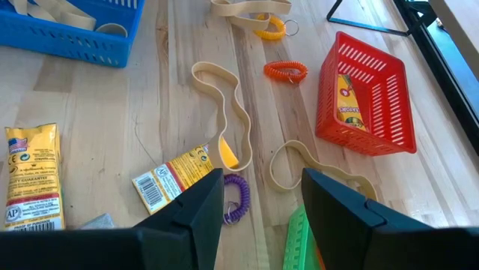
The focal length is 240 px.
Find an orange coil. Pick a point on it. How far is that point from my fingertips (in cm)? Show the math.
Where the fingertips would meet: pixel (268, 175), depth ≈ 10.9 cm
Orange coil: pixel (284, 71), depth ≈ 34.3 cm
Ahead = object depth − fingertip depth = 34.3 − 10.9 = 23.4 cm
Right of the fingertips ≈ 4.6 cm
Down from the fingertips ≈ -10.7 cm
Straight-line distance = √(ahead² + right² + down²) = √(23.4² + 4.6² + (-10.7)²) = 26.1 cm
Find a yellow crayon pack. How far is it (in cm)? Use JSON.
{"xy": [177, 176], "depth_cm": 22.4}
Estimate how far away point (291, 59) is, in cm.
36.2
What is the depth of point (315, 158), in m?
0.30
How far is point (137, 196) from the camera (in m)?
0.22
